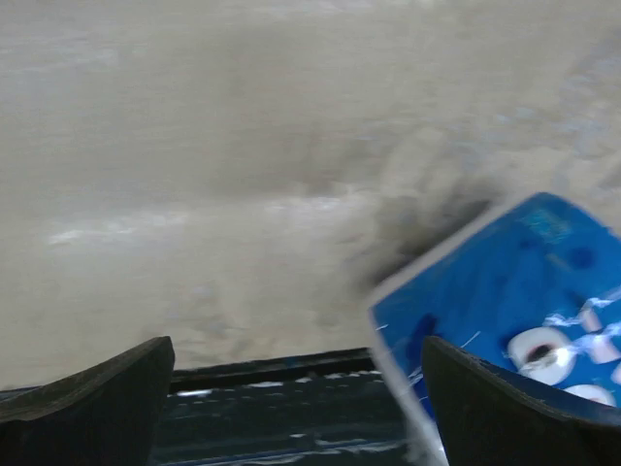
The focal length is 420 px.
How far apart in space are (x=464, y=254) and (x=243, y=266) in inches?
4.59

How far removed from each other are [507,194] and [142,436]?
0.212 m

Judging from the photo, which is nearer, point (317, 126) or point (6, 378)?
point (317, 126)

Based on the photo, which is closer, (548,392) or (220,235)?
(548,392)

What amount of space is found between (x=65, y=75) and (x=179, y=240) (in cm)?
9.4

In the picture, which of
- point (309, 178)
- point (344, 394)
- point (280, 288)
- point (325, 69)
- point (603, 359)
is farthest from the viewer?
point (344, 394)

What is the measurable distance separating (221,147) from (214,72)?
3.5cm

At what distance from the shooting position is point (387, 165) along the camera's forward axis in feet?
0.727

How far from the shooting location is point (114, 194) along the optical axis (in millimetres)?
213

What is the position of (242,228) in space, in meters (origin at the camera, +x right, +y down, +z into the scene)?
(-0.037, -0.002, 0.227)

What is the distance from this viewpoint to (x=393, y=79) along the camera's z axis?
20.5 cm

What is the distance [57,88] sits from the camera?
192mm

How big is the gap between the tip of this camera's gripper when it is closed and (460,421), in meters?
0.058

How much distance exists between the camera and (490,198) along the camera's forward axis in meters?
0.235

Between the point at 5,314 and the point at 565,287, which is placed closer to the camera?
the point at 565,287

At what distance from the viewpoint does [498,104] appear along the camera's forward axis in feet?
0.705

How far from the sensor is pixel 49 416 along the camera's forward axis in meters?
0.071

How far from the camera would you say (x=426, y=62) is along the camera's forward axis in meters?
0.204

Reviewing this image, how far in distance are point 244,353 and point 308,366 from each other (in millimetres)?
41

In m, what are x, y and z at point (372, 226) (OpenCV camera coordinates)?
(0.034, -0.003, 0.235)

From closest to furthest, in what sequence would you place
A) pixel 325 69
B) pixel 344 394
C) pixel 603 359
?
1. pixel 603 359
2. pixel 325 69
3. pixel 344 394

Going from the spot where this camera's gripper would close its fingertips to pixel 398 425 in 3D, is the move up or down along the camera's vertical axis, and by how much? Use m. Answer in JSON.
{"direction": "down", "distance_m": 0.094}

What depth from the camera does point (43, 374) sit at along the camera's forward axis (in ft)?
0.823

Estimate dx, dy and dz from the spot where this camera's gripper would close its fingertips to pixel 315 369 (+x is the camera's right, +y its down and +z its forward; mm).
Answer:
(8, 49, 121)

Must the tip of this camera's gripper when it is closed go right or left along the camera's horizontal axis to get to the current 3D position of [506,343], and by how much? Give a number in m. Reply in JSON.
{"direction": "right", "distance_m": 0.087}

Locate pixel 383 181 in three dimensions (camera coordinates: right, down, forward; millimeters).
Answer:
(39, -27, 225)

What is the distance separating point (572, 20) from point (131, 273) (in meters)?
0.258
